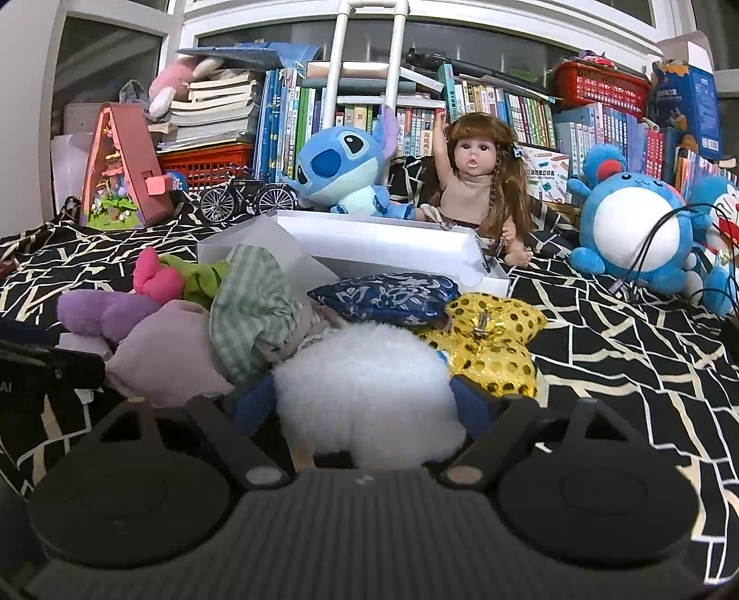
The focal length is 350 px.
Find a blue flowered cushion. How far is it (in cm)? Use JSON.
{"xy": [396, 298], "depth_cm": 17.8}
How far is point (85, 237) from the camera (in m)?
0.447
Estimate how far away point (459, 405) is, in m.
0.126
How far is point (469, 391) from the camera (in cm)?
11.9
